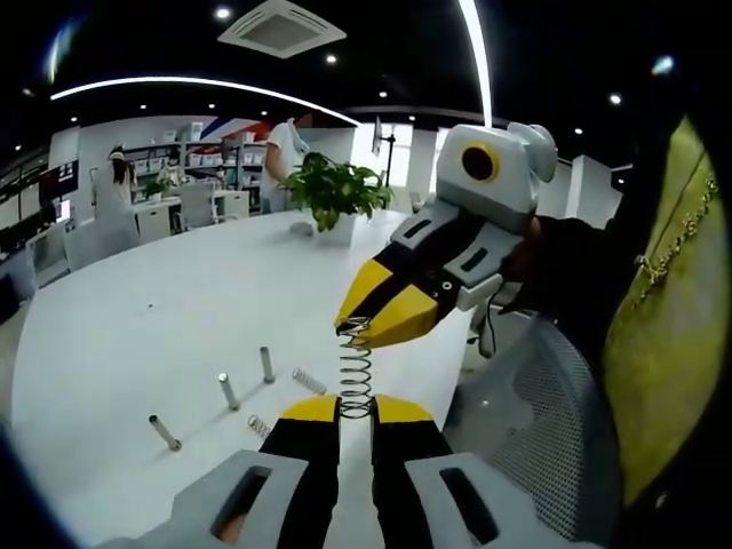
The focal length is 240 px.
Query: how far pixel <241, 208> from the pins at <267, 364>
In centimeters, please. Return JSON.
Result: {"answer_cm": 317.6}
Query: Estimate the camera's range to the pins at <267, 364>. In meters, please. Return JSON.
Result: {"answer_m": 0.283}
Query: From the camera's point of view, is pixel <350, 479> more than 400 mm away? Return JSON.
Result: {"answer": false}
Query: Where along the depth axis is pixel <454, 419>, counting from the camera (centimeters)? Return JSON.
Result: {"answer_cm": 27.8}
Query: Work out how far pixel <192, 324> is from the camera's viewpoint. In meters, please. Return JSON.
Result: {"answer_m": 0.371}
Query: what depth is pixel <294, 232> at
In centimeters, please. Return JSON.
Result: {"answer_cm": 101.2}
